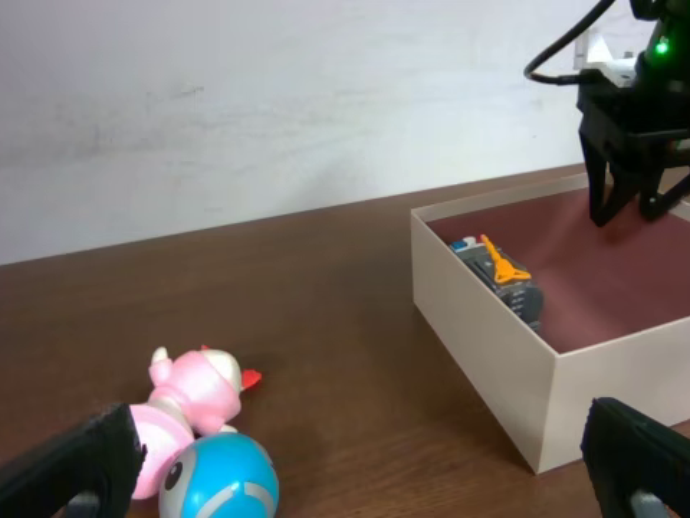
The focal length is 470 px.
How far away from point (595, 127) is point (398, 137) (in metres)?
0.324

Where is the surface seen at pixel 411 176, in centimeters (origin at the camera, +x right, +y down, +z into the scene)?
(9.3, -11.5, 64.6)

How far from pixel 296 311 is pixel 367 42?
337mm

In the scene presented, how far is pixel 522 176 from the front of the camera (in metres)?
0.667

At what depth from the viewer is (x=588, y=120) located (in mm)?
324

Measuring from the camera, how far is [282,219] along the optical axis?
2.047ft

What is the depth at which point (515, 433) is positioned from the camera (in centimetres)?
28.2

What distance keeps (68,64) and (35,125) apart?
0.081m

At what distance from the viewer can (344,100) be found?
0.582 meters

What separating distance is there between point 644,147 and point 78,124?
1.838ft

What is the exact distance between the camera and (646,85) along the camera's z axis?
28.8 centimetres

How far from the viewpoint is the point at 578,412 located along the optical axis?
0.248 m

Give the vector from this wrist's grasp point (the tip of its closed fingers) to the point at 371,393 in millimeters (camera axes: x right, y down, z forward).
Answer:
(16, 64, 243)

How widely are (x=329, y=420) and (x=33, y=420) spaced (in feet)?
0.734

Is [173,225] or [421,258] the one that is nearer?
[421,258]

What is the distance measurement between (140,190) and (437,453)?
0.479 meters

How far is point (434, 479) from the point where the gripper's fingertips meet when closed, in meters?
0.207

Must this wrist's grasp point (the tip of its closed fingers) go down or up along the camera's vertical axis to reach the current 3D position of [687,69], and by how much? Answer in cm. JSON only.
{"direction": "up", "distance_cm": 14.5}

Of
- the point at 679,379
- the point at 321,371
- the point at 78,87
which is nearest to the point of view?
the point at 679,379

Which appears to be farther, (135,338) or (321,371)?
(135,338)

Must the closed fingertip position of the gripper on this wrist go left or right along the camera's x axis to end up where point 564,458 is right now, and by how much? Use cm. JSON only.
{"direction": "right", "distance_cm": 12.4}

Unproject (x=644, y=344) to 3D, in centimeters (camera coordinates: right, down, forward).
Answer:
(15.8, 4.5, 23.7)

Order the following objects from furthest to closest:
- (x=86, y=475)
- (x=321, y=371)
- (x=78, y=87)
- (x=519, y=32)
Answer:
(x=519, y=32) > (x=78, y=87) > (x=321, y=371) > (x=86, y=475)

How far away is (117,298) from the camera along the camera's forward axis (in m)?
0.494

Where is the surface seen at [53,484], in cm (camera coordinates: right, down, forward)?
(-4.4, 3.4, 7.2)

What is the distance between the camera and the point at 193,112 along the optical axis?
55.7cm

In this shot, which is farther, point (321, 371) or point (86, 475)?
point (321, 371)
